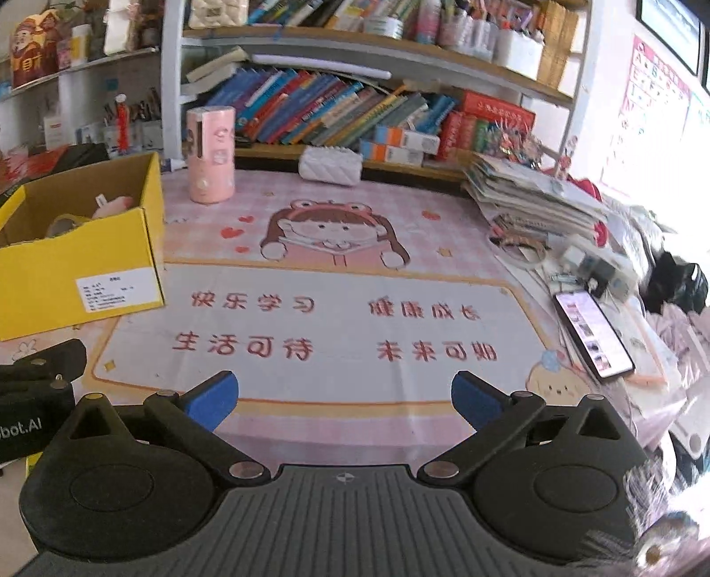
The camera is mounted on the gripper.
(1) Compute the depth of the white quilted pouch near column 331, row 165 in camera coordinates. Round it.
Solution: I'd say 60 centimeters.
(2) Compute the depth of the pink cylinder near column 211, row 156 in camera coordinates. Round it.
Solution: I'd say 47 centimeters.
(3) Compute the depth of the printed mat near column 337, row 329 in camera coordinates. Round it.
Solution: I'd say 33 centimeters.
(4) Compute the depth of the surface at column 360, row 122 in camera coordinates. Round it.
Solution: I'd say 68 centimeters.
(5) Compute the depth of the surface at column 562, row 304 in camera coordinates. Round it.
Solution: I'd say 39 centimeters.
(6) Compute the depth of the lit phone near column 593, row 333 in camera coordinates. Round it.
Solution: I'd say 35 centimeters.
